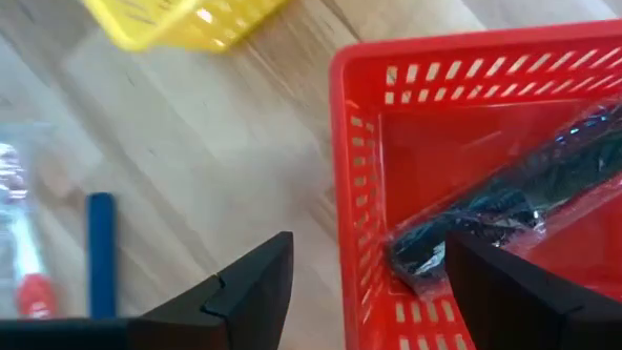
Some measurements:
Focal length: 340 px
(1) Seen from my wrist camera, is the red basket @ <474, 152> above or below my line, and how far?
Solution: Up: 1.4 centimetres
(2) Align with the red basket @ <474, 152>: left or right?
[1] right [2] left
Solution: 1
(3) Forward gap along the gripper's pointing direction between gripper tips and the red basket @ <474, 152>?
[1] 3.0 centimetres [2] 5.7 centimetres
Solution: 2
